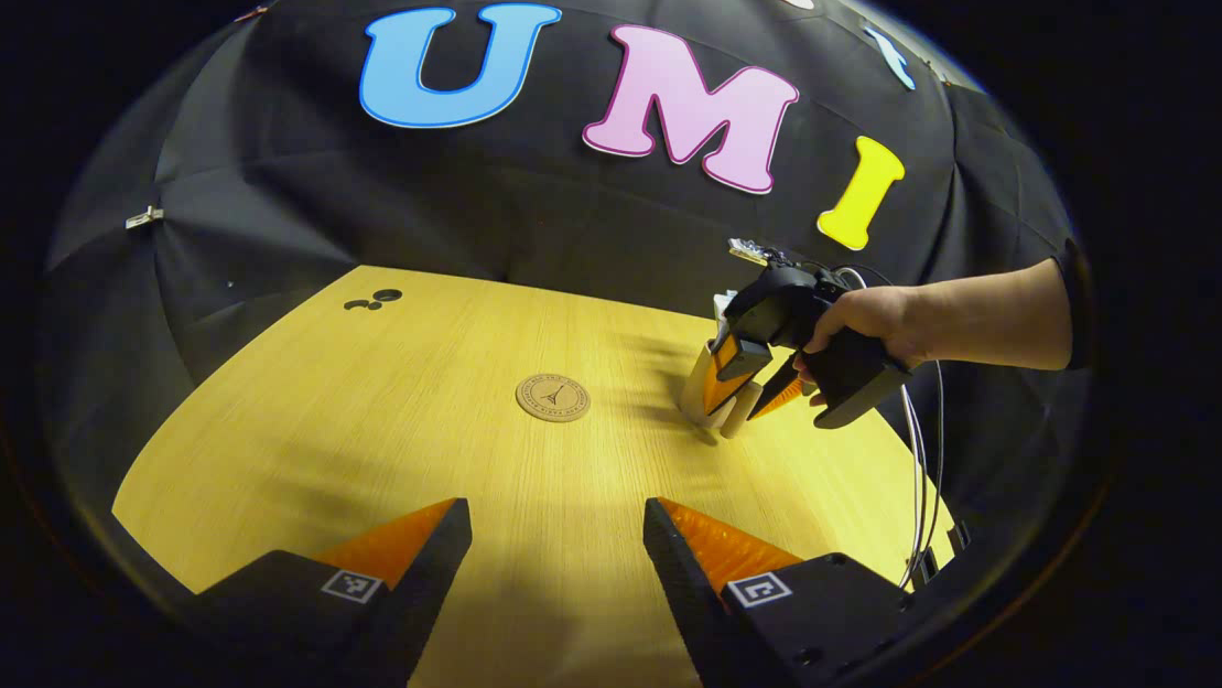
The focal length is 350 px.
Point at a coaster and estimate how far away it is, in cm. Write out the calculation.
Position in the image: (553, 397)
Edge pixels: (515, 393), (590, 402)
Size in the image = √((590 − 515)² + (402 − 393)²) = 76 px
Actual size ≈ 9.3 cm
Distance = focal length × actual size / size in the image = 350 × 9.3 / 76 = 42.8 cm
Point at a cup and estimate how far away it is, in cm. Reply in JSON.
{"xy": [692, 391], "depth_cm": 42.3}
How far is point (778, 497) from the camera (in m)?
0.304
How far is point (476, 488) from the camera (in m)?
0.290
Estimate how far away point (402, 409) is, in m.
0.360
